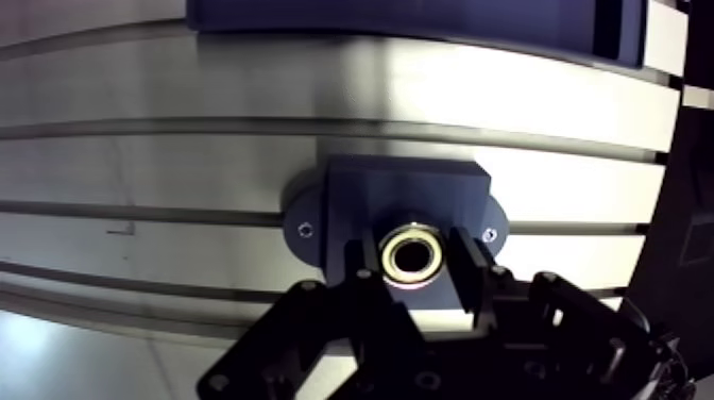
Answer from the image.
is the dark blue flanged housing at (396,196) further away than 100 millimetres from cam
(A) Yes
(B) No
A
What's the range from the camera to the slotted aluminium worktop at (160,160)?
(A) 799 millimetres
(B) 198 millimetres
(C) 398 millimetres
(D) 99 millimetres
B
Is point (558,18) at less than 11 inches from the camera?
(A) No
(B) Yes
B
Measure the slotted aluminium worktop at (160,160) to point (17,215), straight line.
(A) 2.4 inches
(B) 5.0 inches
B
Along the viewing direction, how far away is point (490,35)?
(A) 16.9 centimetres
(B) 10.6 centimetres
A
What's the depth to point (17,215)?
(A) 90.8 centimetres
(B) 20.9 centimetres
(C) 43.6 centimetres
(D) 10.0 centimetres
B
